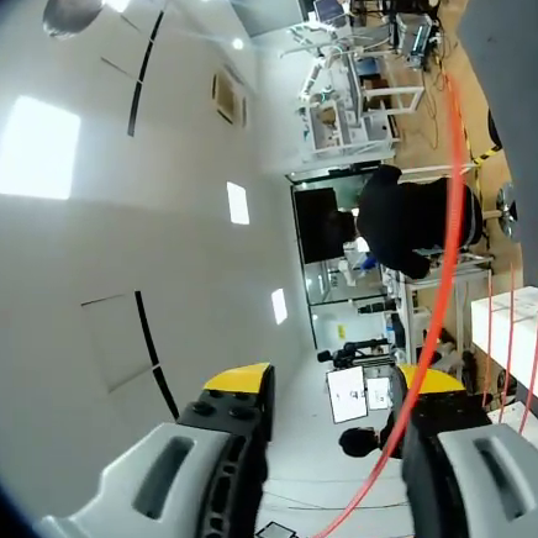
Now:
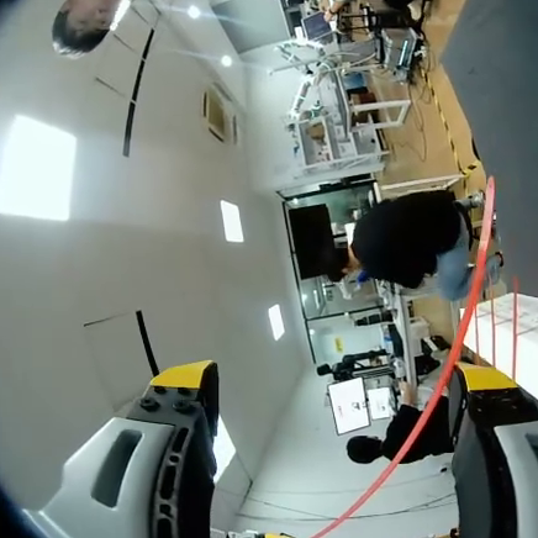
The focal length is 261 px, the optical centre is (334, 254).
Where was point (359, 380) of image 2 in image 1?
[359, 369]
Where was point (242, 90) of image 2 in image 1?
[253, 73]
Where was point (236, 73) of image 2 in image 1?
[247, 56]
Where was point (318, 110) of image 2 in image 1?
[329, 93]
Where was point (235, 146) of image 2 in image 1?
[243, 128]
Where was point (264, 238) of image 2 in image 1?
[270, 222]
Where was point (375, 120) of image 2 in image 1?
[387, 106]
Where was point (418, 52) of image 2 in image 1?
[433, 38]
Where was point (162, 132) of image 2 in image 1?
[168, 112]
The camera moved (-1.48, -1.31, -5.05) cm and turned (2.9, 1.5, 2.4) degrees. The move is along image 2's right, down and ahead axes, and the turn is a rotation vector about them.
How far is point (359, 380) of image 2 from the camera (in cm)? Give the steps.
Same point in image 1: (359, 369)
Lens distortion: too large to triangulate
Estimated depth ≈ 228.5 cm
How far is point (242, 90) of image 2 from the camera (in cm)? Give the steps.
Same point in image 1: (253, 73)
Lens distortion: too large to triangulate
Estimated depth ≈ 431.9 cm
